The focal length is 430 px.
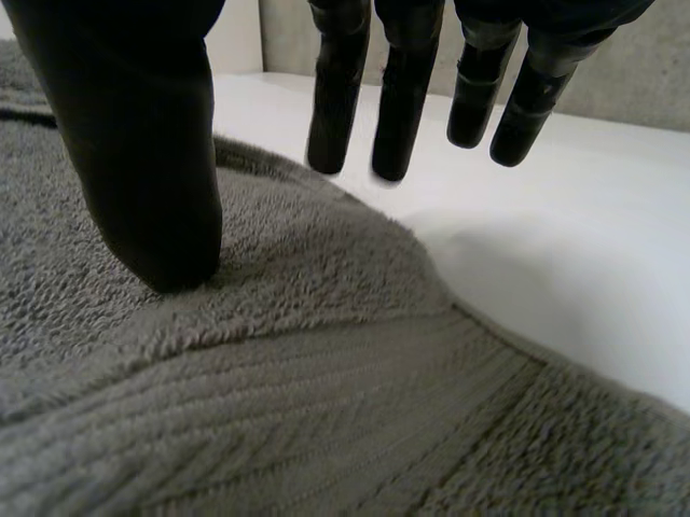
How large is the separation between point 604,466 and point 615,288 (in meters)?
0.13

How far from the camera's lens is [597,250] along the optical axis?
23.2 centimetres

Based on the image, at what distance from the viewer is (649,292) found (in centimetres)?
19.8

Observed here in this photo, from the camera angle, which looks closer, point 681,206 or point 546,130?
point 681,206

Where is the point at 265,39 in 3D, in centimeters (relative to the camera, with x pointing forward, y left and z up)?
(84.0, 15.0, 43.0)

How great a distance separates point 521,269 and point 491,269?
16 mm

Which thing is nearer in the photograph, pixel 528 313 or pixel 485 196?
pixel 528 313

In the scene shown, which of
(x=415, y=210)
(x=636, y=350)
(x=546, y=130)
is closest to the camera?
(x=636, y=350)

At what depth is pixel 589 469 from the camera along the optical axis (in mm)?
99

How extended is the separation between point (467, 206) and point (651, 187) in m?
0.15

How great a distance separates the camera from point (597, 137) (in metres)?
0.43

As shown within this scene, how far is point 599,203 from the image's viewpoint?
0.29 metres

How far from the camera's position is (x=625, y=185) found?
0.31 metres

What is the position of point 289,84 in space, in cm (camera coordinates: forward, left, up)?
(71.8, 8.8, 28.9)

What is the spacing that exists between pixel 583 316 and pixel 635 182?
0.20 meters

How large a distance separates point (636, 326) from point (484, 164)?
0.691ft

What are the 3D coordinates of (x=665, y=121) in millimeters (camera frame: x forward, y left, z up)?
(451, -348, 144)

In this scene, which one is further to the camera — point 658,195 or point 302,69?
point 302,69

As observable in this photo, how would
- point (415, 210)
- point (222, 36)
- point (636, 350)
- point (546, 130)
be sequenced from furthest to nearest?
point (222, 36) → point (546, 130) → point (415, 210) → point (636, 350)

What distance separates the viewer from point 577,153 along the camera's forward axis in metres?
0.38

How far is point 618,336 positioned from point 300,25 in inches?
30.43

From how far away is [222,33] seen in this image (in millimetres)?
773

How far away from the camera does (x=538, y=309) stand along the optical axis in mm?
185
